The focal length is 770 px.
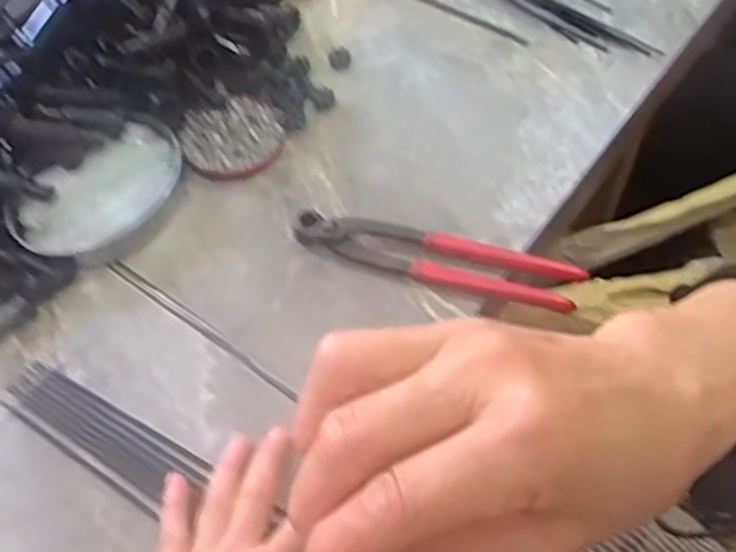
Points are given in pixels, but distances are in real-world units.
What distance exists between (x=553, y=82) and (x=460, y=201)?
147 mm

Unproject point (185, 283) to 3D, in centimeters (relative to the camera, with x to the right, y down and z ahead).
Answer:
(-12.8, 0.5, 54.3)

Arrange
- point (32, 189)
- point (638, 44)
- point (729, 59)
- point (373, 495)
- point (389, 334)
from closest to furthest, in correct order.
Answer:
point (373, 495), point (389, 334), point (32, 189), point (638, 44), point (729, 59)

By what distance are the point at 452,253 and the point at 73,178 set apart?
291 mm

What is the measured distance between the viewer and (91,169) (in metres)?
0.59

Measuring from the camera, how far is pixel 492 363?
8.35 inches

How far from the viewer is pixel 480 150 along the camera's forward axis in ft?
1.98

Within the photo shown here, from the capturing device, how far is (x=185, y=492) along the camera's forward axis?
0.44 meters

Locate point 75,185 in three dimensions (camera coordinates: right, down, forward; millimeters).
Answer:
(-220, -68, 582)

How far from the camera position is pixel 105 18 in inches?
23.74

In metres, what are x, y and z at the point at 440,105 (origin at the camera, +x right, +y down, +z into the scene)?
(0.059, -0.139, 0.630)

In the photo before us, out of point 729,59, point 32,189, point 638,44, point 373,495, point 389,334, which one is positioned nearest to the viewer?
point 373,495

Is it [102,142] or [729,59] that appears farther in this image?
[729,59]

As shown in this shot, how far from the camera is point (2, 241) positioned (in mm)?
545

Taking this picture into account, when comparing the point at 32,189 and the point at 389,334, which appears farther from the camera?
the point at 32,189

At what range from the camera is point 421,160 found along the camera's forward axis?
1.950 ft

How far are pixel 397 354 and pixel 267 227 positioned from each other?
0.36 meters

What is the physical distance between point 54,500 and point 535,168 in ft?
1.32

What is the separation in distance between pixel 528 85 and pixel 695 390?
1.433 feet

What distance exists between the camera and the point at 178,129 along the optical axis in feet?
1.98

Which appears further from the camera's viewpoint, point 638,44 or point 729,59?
point 729,59

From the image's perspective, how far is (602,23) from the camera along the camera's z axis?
657 millimetres

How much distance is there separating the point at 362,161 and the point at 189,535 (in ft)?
0.98
